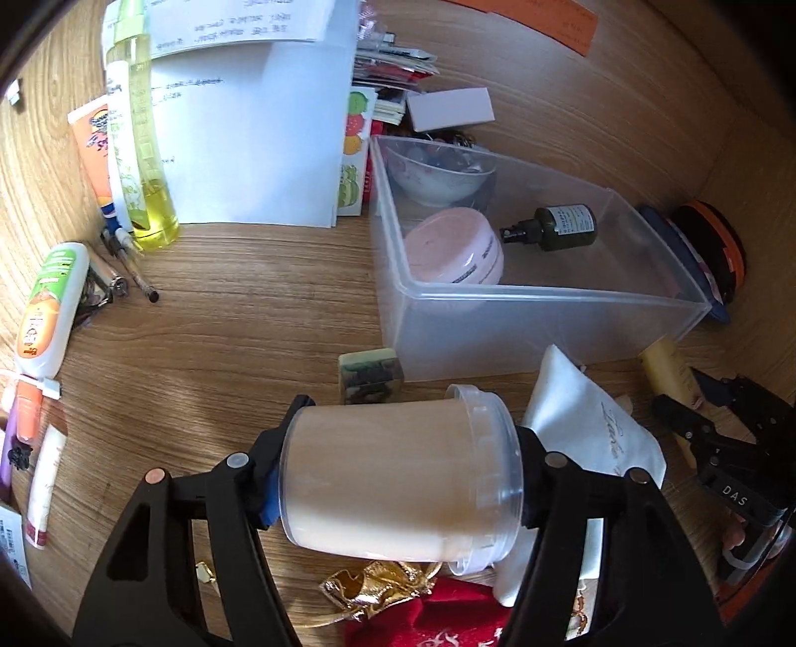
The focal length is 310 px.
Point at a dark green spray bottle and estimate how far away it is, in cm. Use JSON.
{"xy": [557, 229], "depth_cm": 22.7}
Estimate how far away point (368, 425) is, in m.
0.087
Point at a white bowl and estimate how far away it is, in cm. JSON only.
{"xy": [438, 174], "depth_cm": 22.4}
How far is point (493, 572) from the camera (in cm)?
10.0
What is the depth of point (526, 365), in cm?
16.7
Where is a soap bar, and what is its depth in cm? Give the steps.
Pixel: (371, 374)
Edge pixels: (339, 380), (403, 373)
Apparent size = √((403 - 339)² + (380 - 373)²) = 64 px
True size ≈ 2.8 cm
Distance from the camera = focal length · true size / apparent size = 310 · 2.8 / 64 = 13.6 cm
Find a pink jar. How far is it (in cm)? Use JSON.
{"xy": [453, 247], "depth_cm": 14.5}
